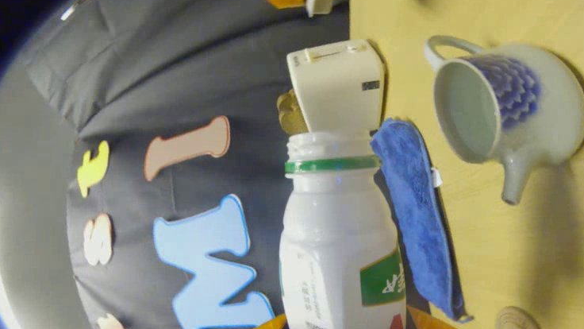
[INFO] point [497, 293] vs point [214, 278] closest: point [497, 293]
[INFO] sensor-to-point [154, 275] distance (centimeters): 61
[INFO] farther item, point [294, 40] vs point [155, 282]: point [294, 40]
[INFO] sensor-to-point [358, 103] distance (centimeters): 51
